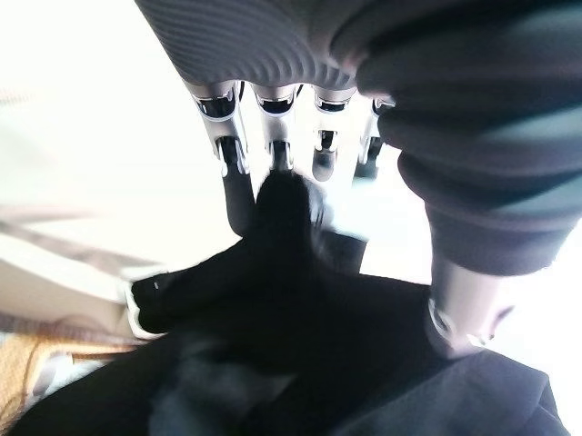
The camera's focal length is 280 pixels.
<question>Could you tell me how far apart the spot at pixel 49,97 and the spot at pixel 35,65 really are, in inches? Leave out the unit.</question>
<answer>1.0</answer>
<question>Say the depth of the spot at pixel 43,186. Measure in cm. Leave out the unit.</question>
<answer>28.5</answer>
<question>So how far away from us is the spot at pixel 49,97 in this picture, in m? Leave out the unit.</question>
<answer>0.250</answer>
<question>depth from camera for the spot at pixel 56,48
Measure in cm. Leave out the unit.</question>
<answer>24.3</answer>
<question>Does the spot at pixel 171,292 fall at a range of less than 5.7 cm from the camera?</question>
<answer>No</answer>
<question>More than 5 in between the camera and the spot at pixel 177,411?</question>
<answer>No</answer>
